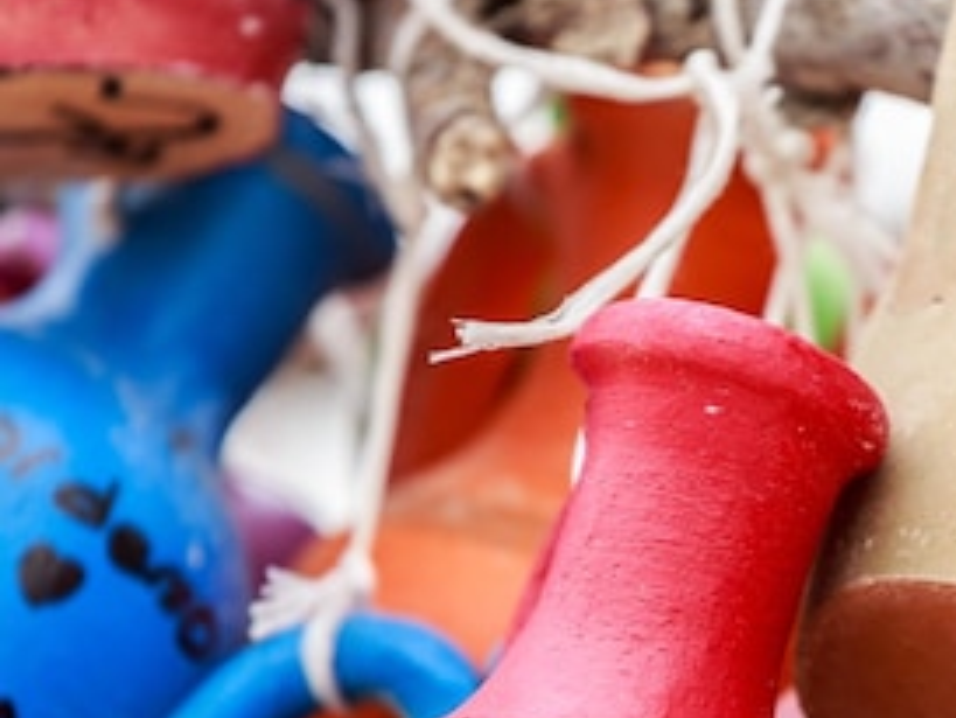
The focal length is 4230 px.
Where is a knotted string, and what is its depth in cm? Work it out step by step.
Location: (383, 394)
Opposite edges: (327, 702), (355, 1)
Size in pixels = √((355 - 327)² + (702 - 1)²) = 702 px
True size ≈ 6.1 cm
Distance from the camera = focal length · true size / size in pixels = 4230 · 6.1 / 702 = 36.8 cm
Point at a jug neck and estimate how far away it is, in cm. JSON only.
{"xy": [684, 537], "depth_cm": 30.7}
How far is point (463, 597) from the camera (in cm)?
38.8
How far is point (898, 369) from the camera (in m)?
0.325
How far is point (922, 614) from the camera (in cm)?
31.6
